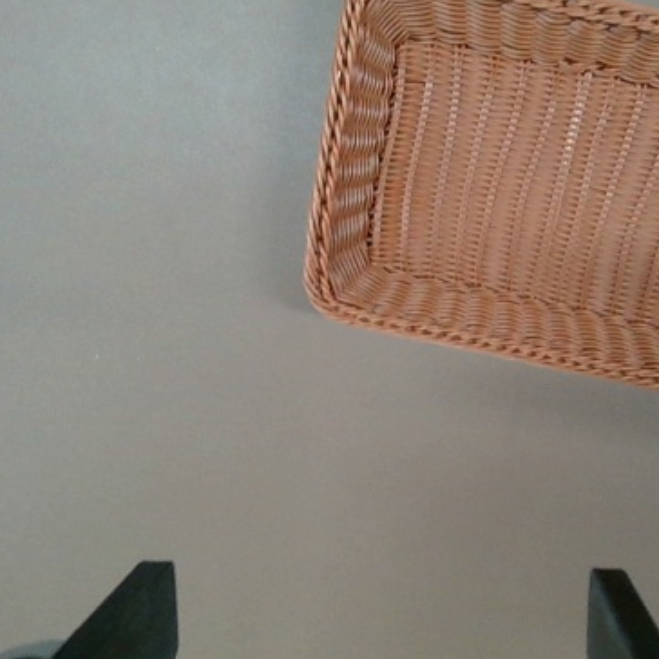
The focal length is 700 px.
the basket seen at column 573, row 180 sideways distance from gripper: Right: 0.12 m.
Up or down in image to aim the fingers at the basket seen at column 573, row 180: Up.
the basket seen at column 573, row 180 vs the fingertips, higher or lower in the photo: Higher.
